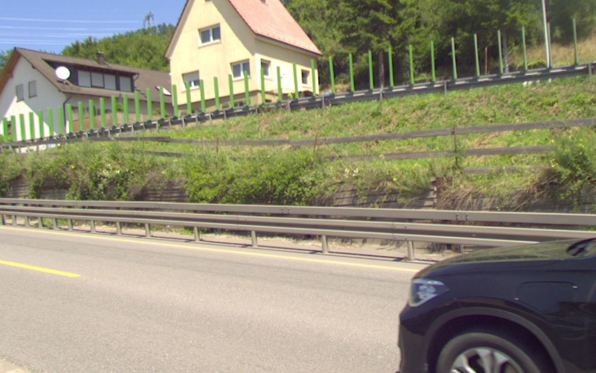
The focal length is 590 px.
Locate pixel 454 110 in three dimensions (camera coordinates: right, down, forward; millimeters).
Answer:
(4460, -2103, 16715)

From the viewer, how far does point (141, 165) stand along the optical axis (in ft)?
61.0

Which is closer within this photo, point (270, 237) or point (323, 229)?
point (323, 229)

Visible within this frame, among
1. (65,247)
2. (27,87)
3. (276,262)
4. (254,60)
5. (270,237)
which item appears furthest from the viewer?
(27,87)

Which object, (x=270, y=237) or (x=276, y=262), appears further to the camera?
(x=270, y=237)

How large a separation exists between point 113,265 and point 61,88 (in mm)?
39922

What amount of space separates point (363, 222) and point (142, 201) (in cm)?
819

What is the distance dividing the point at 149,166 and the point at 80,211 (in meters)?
2.46

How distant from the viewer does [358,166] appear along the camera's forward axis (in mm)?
13986

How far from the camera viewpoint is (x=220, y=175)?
16022 mm

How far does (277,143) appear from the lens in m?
15.5

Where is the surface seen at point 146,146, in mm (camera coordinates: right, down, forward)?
(-5558, -1442, 21739)

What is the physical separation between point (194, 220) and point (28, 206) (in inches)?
346

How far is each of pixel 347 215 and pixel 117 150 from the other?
10942 millimetres

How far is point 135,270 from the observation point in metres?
10.2

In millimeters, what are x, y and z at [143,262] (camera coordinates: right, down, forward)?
(-2836, 1363, 10918)

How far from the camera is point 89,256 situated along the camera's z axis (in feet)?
39.5

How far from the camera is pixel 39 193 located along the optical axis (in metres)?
22.6

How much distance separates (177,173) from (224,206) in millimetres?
4494

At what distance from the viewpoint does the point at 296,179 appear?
14610 mm

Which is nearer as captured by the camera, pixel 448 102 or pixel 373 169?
pixel 373 169

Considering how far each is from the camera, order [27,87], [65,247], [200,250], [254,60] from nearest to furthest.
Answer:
[200,250]
[65,247]
[254,60]
[27,87]

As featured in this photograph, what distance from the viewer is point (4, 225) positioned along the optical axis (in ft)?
69.9
